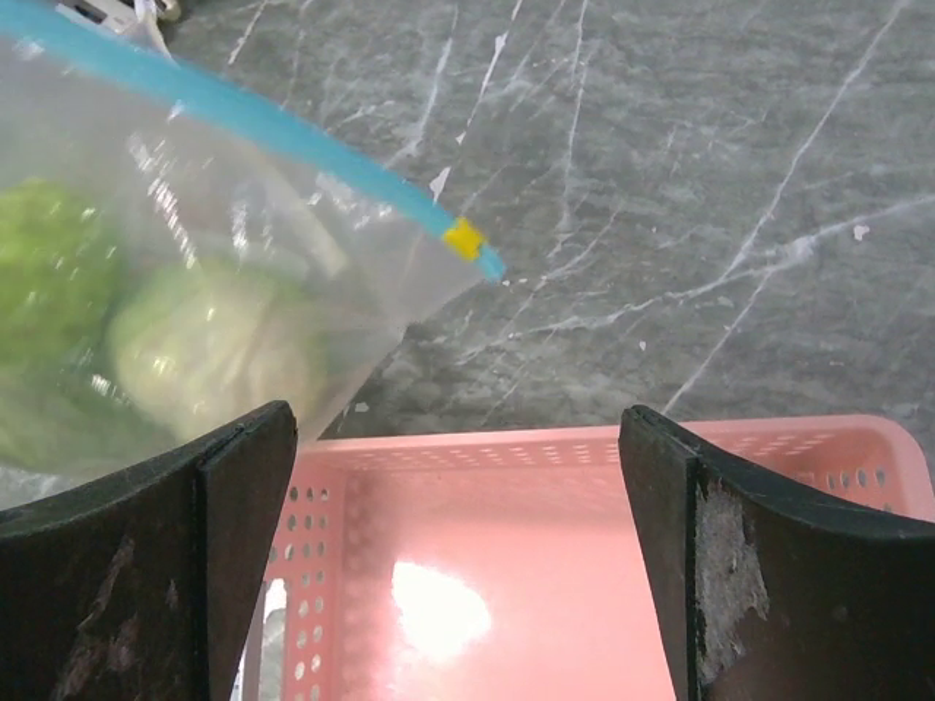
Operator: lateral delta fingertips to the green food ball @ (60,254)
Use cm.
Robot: 17.0 centimetres to the left
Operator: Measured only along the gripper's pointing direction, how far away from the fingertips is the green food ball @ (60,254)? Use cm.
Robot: 9.6 centimetres
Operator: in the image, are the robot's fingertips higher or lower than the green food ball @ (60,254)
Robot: lower
